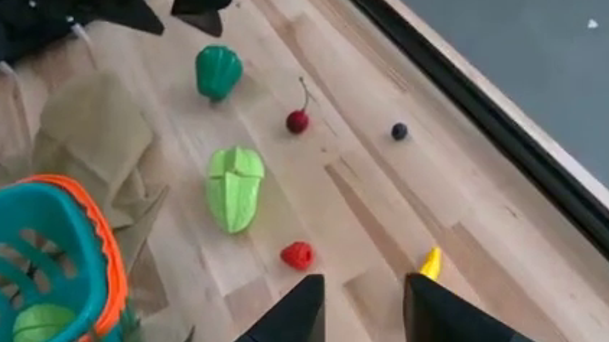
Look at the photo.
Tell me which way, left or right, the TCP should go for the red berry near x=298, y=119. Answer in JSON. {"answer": "left"}
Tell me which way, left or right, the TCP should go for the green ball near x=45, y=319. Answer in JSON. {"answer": "left"}
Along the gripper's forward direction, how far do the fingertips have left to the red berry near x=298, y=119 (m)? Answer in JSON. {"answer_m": 0.368}
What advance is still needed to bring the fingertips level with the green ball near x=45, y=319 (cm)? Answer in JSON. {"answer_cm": 22.0}
